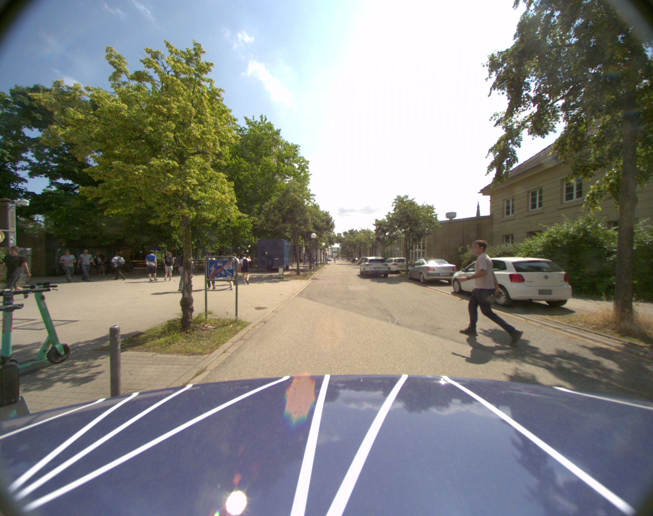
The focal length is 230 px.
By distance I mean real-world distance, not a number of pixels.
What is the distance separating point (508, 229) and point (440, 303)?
16.7m

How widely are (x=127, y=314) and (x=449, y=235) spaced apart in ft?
76.1

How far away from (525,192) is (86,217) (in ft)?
112

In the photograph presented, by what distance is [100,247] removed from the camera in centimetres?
2049

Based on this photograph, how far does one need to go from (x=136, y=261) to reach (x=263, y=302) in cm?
2472

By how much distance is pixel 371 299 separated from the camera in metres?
9.13

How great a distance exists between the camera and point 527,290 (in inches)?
243

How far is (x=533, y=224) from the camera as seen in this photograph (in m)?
17.0

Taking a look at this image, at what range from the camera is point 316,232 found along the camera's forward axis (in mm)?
20699

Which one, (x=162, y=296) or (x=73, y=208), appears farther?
(x=73, y=208)

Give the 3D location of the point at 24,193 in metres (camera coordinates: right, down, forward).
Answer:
(-24.04, -5.30, 18.15)

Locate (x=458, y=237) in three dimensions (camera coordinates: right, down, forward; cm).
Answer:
(1226, -213, 2149)

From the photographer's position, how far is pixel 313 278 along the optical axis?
59.5 feet

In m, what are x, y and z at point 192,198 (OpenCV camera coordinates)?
(-2.82, -1.29, 4.77)

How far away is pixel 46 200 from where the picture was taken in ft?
62.3

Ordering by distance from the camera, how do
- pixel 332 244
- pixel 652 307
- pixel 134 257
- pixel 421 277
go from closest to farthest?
pixel 652 307, pixel 421 277, pixel 134 257, pixel 332 244

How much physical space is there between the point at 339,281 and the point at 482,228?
49.5 ft

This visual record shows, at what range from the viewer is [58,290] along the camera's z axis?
33.4 ft

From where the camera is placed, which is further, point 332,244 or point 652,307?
point 332,244

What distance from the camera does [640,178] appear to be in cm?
496

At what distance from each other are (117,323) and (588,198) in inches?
479

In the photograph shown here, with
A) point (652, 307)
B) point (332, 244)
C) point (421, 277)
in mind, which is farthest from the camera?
point (332, 244)

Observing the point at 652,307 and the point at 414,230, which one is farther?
the point at 414,230
